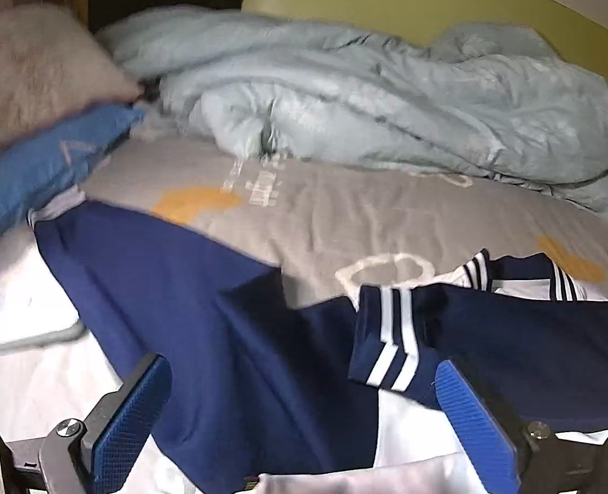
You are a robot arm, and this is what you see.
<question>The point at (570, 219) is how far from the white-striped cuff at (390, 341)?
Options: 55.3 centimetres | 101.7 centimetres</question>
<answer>55.3 centimetres</answer>
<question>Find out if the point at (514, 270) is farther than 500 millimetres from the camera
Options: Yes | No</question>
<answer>No</answer>
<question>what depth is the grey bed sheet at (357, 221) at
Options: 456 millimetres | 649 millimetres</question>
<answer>456 millimetres</answer>
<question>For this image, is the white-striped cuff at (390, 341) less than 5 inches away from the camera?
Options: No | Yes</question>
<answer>No</answer>
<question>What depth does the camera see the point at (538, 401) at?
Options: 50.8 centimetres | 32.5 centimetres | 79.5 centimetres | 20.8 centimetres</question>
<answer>20.8 centimetres</answer>
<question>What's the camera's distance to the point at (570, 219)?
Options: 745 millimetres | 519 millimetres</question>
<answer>519 millimetres</answer>
